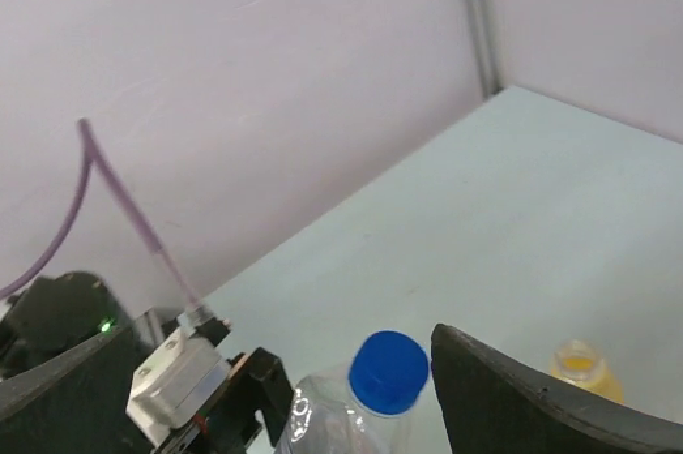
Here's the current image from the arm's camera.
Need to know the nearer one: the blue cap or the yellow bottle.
The blue cap

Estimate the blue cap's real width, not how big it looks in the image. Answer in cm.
2.9 cm

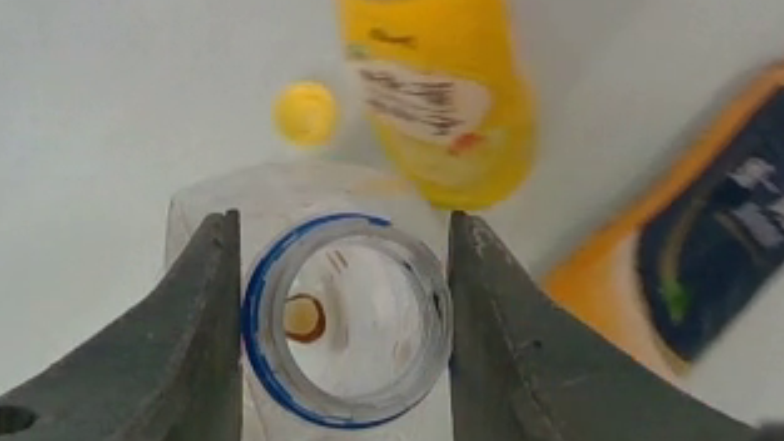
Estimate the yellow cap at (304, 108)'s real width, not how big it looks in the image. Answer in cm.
3.0 cm

